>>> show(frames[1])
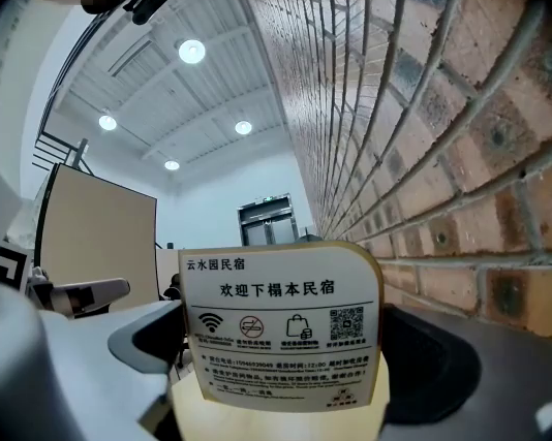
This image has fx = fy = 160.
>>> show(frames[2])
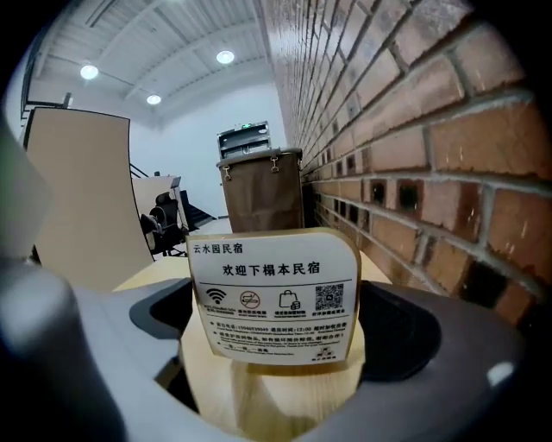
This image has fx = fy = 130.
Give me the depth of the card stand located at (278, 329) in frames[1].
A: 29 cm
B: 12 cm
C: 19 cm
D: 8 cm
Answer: D: 8 cm
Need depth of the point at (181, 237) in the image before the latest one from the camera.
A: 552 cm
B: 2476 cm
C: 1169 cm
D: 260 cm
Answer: A: 552 cm
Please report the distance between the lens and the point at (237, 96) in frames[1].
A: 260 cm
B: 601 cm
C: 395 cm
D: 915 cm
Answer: C: 395 cm
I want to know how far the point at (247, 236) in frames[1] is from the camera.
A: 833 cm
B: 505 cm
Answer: B: 505 cm
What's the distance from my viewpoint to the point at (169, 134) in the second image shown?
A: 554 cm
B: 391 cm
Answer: B: 391 cm
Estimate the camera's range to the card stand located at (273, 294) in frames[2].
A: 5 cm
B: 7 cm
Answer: B: 7 cm
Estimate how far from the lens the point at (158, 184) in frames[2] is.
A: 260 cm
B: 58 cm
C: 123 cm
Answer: A: 260 cm
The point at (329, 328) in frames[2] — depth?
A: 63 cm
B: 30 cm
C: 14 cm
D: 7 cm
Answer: D: 7 cm
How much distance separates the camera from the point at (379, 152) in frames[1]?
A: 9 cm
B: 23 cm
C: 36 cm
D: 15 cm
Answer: B: 23 cm
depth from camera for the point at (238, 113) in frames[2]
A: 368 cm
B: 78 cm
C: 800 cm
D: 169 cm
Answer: A: 368 cm
